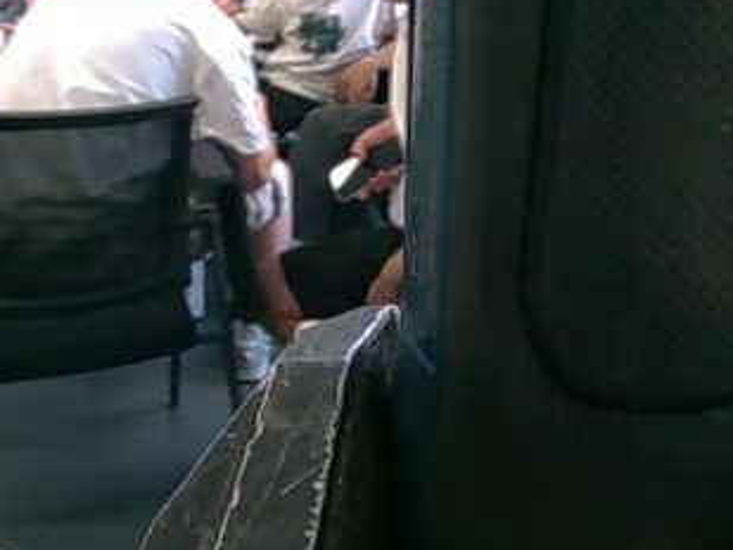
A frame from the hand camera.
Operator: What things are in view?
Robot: A mesh-backed chair, several seated people, a phone in someone's hand, and a dark scuffed gripper part.
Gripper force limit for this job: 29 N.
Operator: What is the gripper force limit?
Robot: 29 N
Operator: From where this photo was taken, how far away is the point at column 601, row 186?
Robot: 6.0 centimetres
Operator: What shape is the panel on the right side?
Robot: A rectangle with rounded corners
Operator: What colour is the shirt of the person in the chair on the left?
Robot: The shirt is white.
